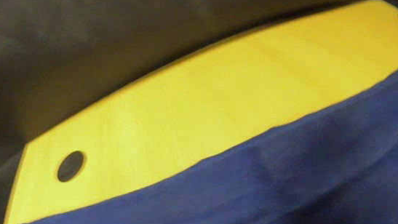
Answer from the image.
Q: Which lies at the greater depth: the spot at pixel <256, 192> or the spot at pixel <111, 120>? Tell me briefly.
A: The farther one is the spot at pixel <111, 120>.
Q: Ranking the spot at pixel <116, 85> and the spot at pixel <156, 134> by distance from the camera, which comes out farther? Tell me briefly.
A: The spot at pixel <116, 85>, by depth.
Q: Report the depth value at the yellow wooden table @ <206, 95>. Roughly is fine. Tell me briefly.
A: Close to 12 inches.
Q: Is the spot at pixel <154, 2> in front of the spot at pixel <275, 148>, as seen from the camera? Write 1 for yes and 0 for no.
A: 0
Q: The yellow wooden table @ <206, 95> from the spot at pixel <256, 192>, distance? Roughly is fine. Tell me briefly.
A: My estimate is 7 inches.
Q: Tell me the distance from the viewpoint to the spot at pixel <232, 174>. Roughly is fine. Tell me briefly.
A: The spot at pixel <232, 174> sits about 8 inches away.
